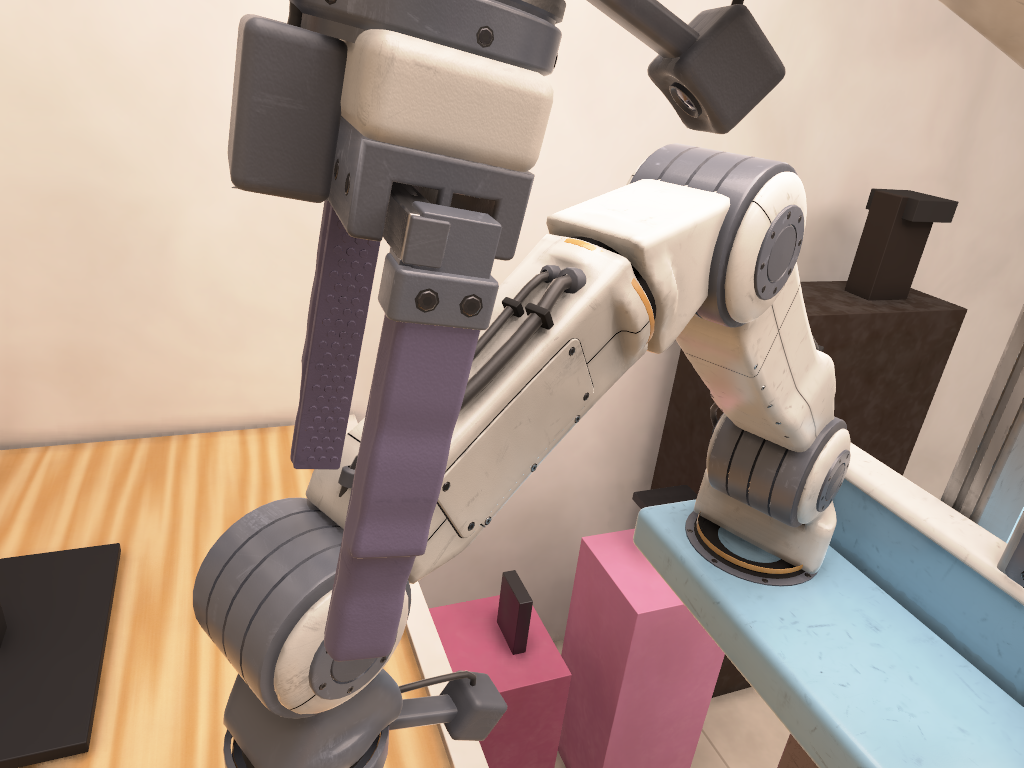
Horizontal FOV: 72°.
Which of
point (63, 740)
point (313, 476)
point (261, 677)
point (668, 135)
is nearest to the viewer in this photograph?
point (261, 677)

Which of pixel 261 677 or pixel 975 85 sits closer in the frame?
pixel 261 677

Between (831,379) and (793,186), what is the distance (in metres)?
0.25

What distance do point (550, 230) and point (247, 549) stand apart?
0.20 metres

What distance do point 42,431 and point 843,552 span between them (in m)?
1.44

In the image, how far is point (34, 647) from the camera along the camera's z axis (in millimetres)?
929

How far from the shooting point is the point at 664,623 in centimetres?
147.9

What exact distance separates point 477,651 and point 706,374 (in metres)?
1.13

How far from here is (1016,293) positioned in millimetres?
2314

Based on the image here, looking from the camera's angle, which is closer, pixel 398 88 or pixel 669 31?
pixel 398 88

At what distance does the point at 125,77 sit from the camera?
1195mm

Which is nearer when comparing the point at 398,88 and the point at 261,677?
the point at 398,88

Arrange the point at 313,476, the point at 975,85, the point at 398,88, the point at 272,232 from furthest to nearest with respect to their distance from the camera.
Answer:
1. the point at 975,85
2. the point at 272,232
3. the point at 313,476
4. the point at 398,88

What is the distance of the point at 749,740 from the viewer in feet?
6.42

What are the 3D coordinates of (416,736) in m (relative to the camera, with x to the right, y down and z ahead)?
(-0.121, 0.446, 0.889)

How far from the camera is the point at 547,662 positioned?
4.798ft

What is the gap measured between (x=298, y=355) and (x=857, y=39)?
1506mm

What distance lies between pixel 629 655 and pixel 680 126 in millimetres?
1178

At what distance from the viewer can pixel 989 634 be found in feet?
1.92

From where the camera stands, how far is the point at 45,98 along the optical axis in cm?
116.8

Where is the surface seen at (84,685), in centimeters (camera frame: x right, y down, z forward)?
(-53.8, 37.9, 88.4)

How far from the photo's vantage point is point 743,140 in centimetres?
168.9

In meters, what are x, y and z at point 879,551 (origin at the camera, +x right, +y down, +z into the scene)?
(0.355, 0.162, 0.680)
